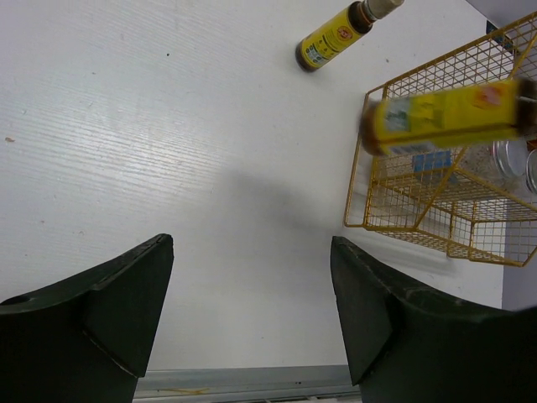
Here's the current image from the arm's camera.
Distance the end effector must still advance to draw even with the small yellow-labelled bottle near <351, 24>, in centimetres?
Answer:
30.6
How far is the small yellow-labelled bottle near <351, 24> laterally from where the fingertips are, in centimetres?
Answer:
right: 10.3
